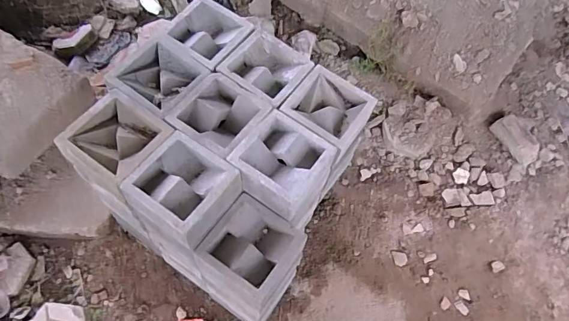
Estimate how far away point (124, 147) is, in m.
0.99
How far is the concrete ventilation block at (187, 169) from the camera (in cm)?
99.4
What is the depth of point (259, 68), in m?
1.12
